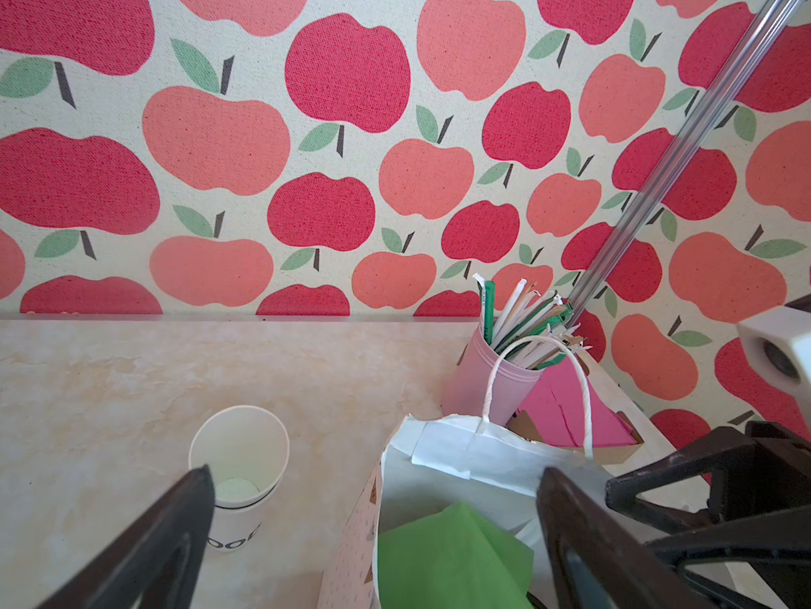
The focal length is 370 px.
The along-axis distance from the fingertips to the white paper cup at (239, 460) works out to 0.211 m.
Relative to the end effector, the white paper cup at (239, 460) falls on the left.
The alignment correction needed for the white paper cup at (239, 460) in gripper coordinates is 0.149 m to the left and 0.263 m down.
